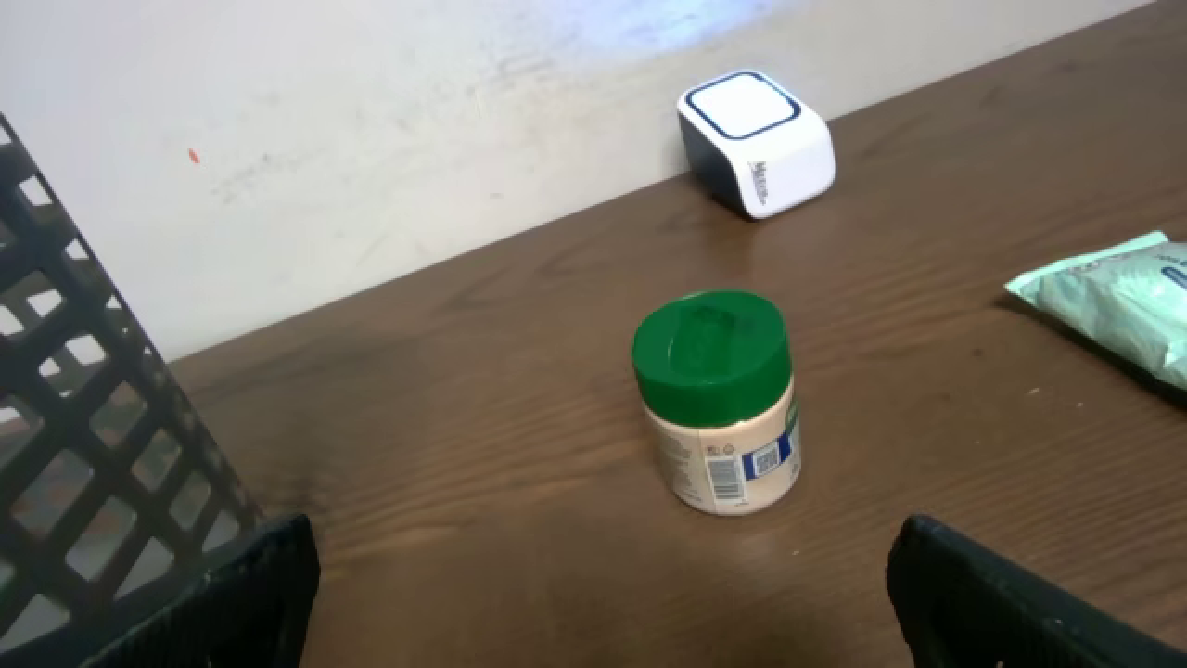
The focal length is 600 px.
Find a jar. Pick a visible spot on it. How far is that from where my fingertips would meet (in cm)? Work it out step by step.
Where the fingertips would meet: at (591, 547), depth ≈ 9.5 cm
Jar: at (711, 353), depth ≈ 24.7 cm
Forward = object depth − fingertip depth = 24.7 − 9.5 = 15.2 cm
Right of the fingertips ≈ 4.7 cm
Down from the fingertips ≈ -2.6 cm
Total distance = √(forward² + right² + down²) = √(15.2² + 4.7² + (-2.6)²) = 16.1 cm
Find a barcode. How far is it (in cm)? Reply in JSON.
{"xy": [724, 466], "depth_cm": 25.6}
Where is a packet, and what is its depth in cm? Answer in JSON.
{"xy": [1110, 290], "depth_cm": 27.8}
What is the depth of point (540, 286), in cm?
51.0
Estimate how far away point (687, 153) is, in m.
0.556
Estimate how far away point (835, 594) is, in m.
0.238
